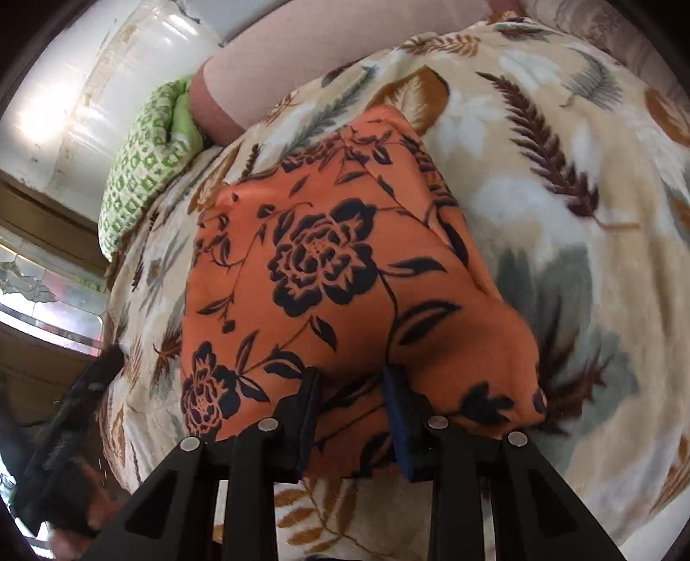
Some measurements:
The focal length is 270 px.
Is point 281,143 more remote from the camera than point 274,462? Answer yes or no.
Yes.
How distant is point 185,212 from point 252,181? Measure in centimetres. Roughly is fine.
Around 30cm.
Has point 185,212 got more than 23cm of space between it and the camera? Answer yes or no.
Yes.
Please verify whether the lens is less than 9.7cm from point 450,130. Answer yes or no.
No.
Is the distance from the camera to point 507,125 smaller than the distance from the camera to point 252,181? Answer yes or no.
Yes.
